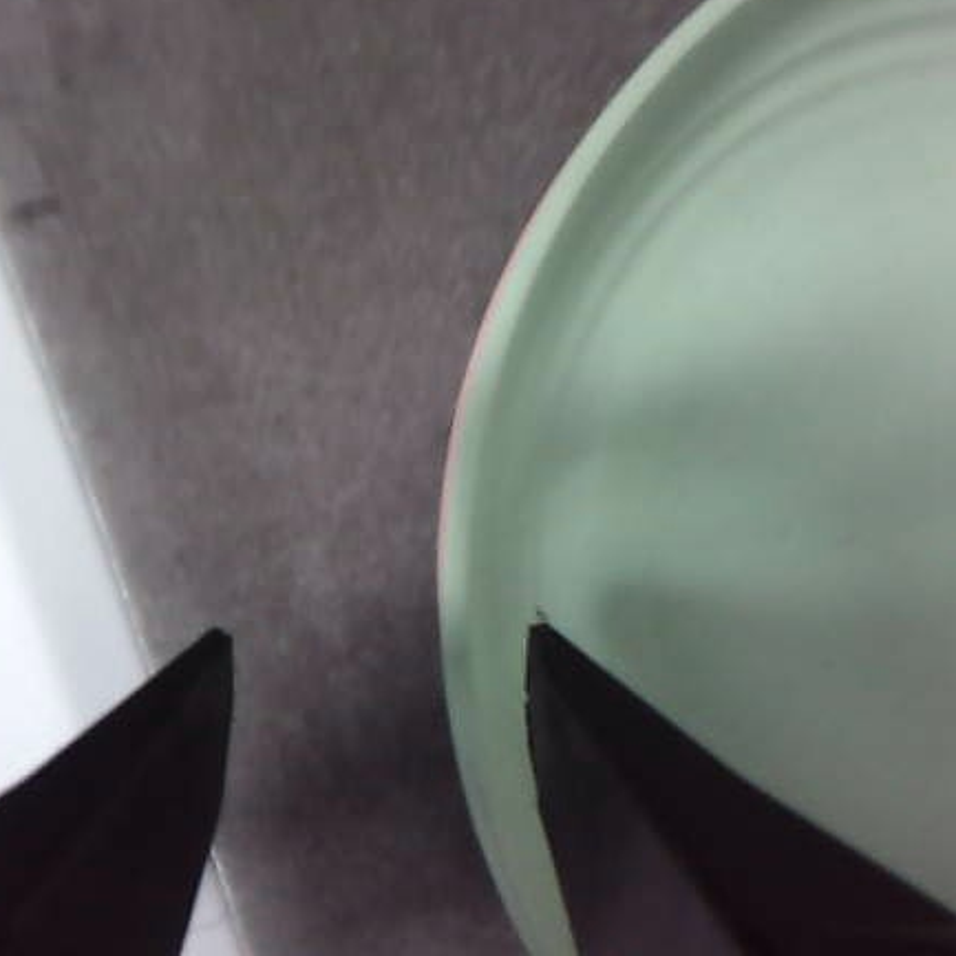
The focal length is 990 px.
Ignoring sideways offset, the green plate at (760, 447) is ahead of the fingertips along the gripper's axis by 5.9 cm.
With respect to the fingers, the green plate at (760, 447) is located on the right.
